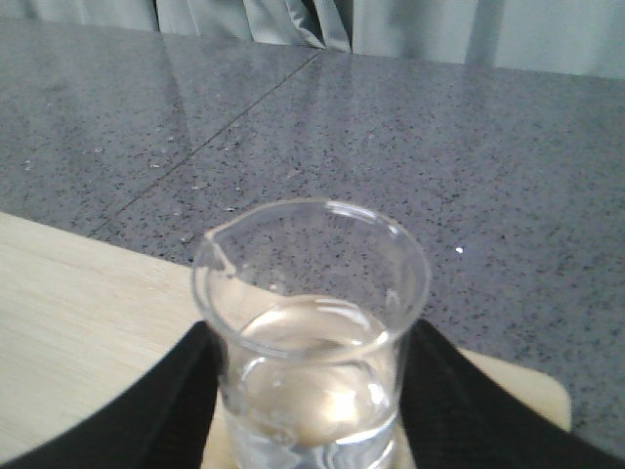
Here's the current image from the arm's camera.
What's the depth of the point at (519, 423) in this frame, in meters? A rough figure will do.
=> Close to 0.07 meters.
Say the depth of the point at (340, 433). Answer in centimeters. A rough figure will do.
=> About 11 centimeters.
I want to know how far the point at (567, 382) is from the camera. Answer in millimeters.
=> The camera is 166 millimeters from the point at (567, 382).
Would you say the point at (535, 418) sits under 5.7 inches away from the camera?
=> Yep
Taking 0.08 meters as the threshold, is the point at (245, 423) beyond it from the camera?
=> Yep
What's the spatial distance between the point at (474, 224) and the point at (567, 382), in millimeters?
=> Straight line: 92 millimeters.
